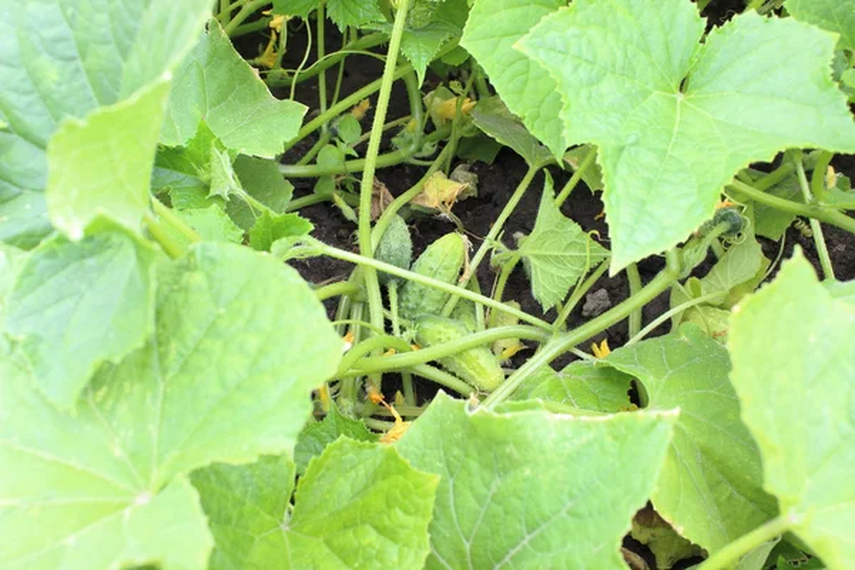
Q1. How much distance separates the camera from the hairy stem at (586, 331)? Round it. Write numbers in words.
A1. Thirty-six inches.

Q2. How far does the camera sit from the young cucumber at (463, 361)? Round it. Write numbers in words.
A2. Thirty-seven inches.

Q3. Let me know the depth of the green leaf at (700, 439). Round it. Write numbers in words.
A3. Thirty-one inches.

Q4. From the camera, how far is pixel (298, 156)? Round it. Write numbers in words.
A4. Forty-six inches.

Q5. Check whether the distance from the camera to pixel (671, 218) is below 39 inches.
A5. Yes.

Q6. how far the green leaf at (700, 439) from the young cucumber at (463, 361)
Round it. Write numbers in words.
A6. Eight inches.

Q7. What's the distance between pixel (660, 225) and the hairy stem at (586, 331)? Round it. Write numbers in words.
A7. Eight inches.

